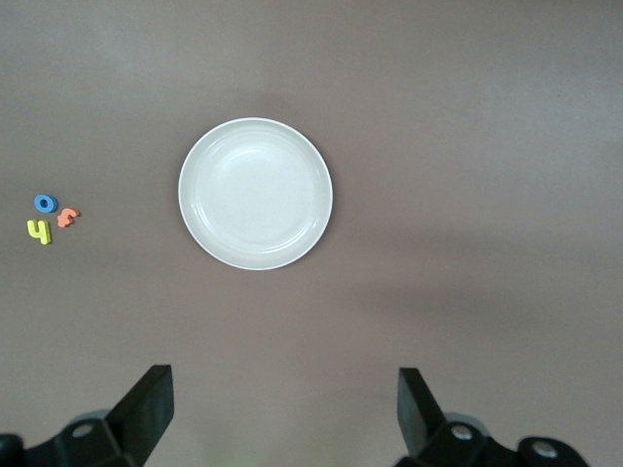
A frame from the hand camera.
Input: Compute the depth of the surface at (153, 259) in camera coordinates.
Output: 55 centimetres
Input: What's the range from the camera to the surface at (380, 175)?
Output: 52 centimetres
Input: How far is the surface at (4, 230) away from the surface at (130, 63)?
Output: 29 centimetres
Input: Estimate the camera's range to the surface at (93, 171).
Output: 52 centimetres
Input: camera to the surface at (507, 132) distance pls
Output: 51 centimetres
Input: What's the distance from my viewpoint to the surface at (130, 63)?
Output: 48 centimetres
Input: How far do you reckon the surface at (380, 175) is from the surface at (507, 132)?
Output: 18 centimetres
